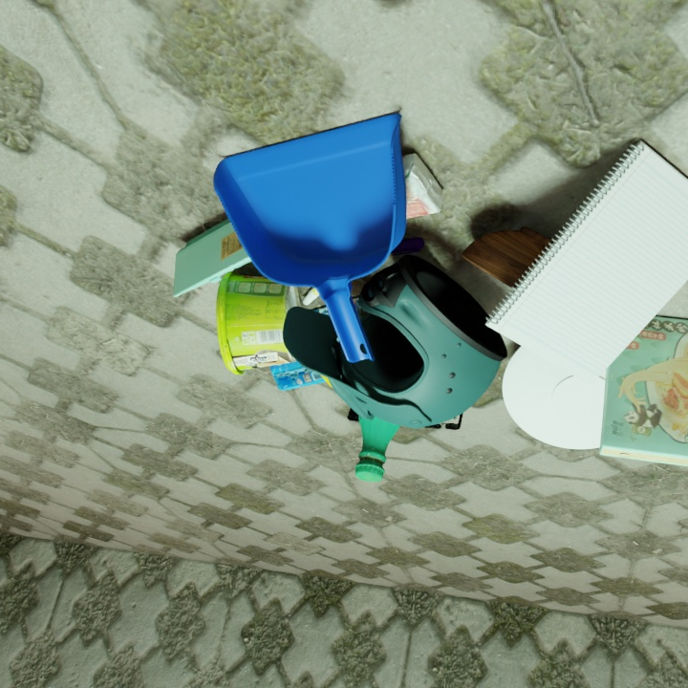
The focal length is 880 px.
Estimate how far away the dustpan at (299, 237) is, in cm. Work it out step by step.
Edge pixels: (352, 123), (352, 363)
Actual size ~ 26.9 cm
Size in pixels = 363 - 123 = 240 px
Distance = focal length * actual size / size in pixels = 880 * 26.9 / 240 = 98.6 cm
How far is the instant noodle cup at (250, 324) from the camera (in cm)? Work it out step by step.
Edge pixels: (236, 273), (236, 375)
Actual size ~ 14.3 cm
Size in pixels = 375 - 273 = 102 px
Distance = focal length * actual size / size in pixels = 880 * 14.3 / 102 = 123.4 cm
